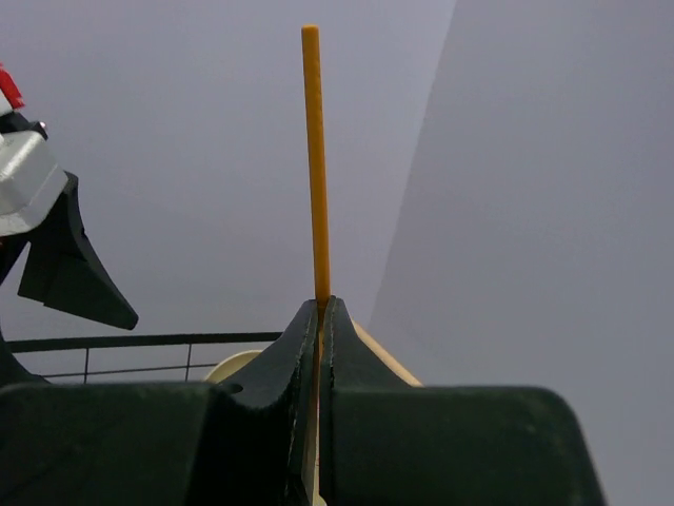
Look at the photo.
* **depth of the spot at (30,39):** 43 cm
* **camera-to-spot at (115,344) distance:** 49 cm
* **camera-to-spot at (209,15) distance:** 49 cm
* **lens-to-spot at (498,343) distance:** 54 cm
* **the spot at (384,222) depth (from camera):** 72 cm
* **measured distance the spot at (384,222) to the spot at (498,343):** 28 cm
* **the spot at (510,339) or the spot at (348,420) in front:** The spot at (348,420)
